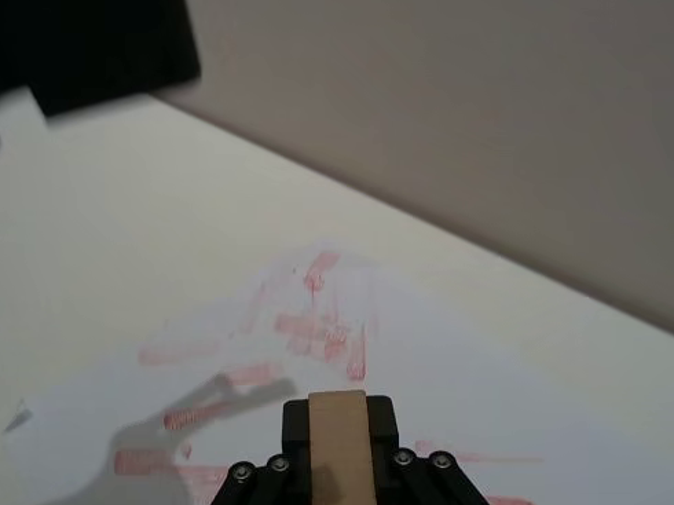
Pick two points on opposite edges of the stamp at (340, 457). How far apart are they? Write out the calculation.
Real span ≈ 1.7 cm
Edge pixels: (310, 460), (371, 456)
Span in the image = √((371 - 310)² + (460 - 456)²) = 61 px
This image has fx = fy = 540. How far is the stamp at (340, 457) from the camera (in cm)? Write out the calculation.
Distance from the camera = focal length × real span / span in the image = 540 × 1.7 / 61 = 15.0 cm
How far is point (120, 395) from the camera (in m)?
0.276
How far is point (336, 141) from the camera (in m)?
0.400
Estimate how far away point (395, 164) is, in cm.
37.1
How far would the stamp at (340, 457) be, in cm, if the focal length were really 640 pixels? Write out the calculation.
Distance from the camera = focal length × real span / span in the image = 640 × 1.7 / 61 = 17.8 cm
